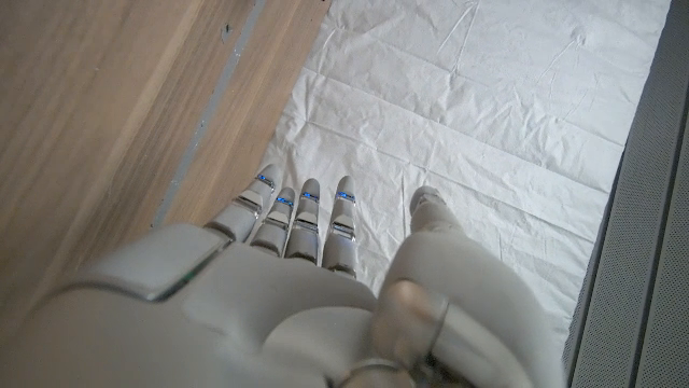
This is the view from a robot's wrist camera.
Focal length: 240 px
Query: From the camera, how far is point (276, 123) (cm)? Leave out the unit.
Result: 51.1
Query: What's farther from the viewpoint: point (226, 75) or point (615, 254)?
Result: point (615, 254)
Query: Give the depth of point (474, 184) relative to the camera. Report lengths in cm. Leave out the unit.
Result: 56.6
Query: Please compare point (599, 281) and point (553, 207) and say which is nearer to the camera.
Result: point (553, 207)
